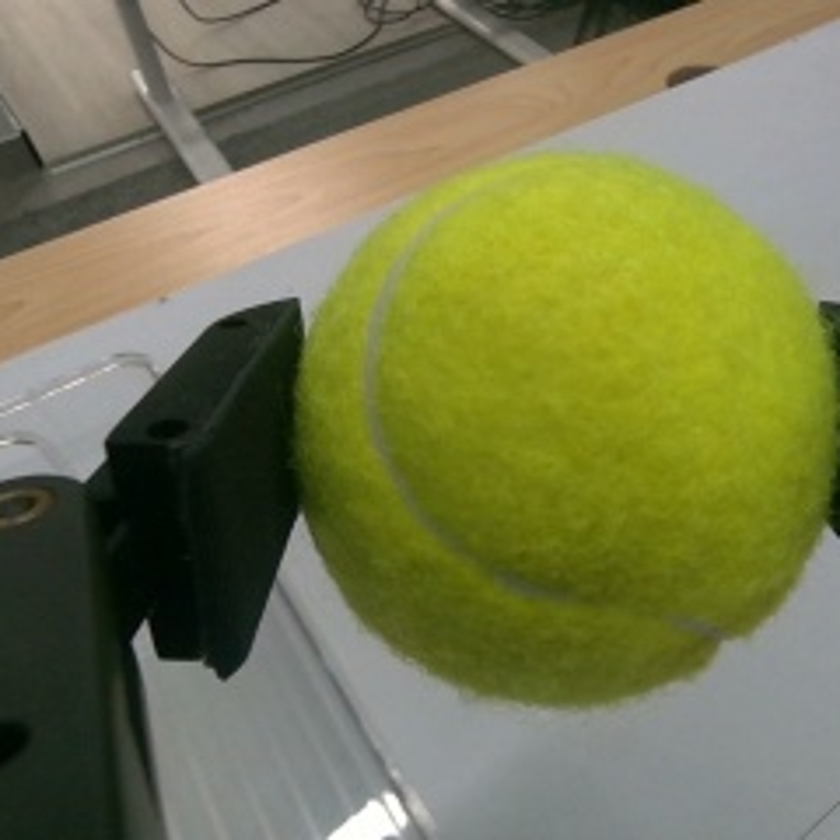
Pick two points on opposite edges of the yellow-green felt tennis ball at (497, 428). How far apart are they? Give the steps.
Physical size ≈ 6.8 cm
Opposite edges: (299, 428), (838, 428)
Apparent size = 838 - 299 = 539 px
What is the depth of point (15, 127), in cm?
147.9
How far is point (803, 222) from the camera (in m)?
0.356
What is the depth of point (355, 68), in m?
1.798
